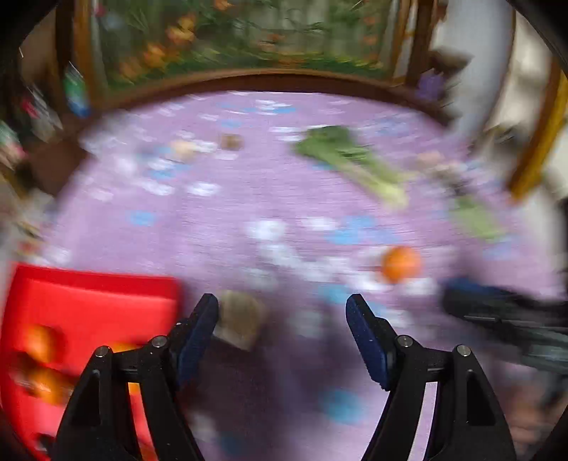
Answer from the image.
From the viewpoint, the point at column 446, row 153 is farther than the point at column 340, row 248 by approximately 181 mm.
The distance between the lens and the point at column 329, row 179 is 247 mm.
The distance from the camera to the point at column 411, row 95 comes out to 1003 mm.
The point at column 212, row 177 lies at a distance from the point at column 251, row 362 of about 204 mm.
